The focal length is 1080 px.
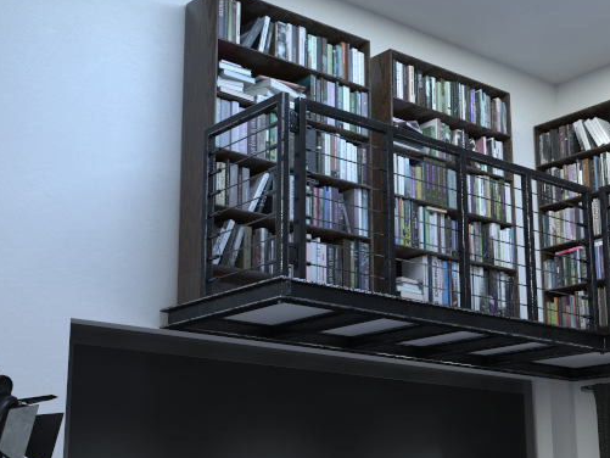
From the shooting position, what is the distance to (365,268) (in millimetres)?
5717

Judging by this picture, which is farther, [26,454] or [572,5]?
[572,5]

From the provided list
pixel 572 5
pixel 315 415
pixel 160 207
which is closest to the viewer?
pixel 160 207

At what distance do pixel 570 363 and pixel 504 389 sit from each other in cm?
45

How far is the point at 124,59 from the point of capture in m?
5.36

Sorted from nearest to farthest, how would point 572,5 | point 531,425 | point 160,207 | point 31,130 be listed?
point 31,130 → point 160,207 → point 572,5 → point 531,425

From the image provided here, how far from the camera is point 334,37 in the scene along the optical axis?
6.01m

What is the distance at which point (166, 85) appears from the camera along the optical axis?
5483 millimetres

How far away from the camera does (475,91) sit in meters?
6.67

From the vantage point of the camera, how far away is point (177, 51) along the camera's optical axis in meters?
5.57

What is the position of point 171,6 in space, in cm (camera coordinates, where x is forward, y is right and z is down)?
(561, -69, -115)

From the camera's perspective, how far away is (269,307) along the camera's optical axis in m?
5.05

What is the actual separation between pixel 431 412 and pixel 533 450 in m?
0.94

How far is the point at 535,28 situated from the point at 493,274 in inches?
63.1

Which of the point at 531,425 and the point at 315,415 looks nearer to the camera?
the point at 315,415

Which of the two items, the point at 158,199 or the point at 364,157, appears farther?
the point at 364,157

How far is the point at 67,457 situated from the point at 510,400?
3096 mm

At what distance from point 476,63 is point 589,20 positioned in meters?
0.81

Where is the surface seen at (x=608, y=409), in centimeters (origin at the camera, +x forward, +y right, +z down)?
(672, 190, 114)

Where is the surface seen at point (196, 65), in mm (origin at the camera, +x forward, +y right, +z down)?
(5473, -546, -825)

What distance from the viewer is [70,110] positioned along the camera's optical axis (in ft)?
16.7

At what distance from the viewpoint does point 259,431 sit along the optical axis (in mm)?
5549

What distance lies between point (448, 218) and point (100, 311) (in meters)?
2.21
